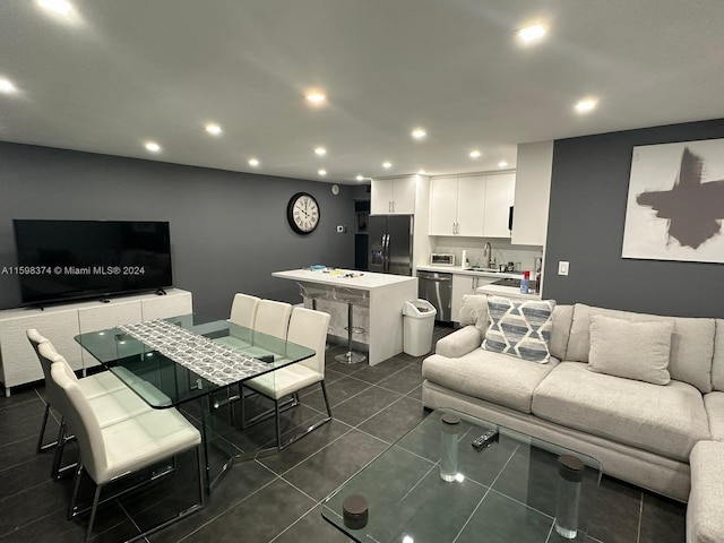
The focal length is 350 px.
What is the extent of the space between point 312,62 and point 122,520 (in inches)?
105

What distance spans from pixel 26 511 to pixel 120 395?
2.29 ft

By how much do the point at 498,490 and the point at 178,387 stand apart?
5.93 ft

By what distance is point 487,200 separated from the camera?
545cm

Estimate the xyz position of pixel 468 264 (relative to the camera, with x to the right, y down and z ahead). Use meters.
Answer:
(1.80, -0.12, 5.96)

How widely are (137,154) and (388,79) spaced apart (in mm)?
3514

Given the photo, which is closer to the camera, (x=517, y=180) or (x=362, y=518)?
(x=362, y=518)

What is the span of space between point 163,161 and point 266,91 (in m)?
3.07

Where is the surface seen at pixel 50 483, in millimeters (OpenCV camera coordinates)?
(-1946, 1324, 2209)

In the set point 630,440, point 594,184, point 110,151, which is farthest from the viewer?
point 110,151

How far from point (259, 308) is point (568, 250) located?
307 centimetres

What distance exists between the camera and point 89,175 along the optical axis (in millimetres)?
4047

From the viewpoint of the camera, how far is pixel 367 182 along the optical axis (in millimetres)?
6938

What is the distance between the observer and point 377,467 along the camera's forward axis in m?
1.86

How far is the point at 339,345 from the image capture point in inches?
188

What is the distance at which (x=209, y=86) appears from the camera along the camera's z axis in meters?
2.18

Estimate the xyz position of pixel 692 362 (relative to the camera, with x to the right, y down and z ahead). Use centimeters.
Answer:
(230, 63, 246)

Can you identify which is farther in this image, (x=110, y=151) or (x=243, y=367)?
(x=110, y=151)

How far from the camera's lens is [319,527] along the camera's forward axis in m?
1.89

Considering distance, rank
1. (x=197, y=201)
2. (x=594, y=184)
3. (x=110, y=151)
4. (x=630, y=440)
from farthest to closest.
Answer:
(x=197, y=201), (x=110, y=151), (x=594, y=184), (x=630, y=440)

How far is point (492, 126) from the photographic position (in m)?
2.99

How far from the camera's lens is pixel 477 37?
1601mm

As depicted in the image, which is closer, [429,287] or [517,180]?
[517,180]
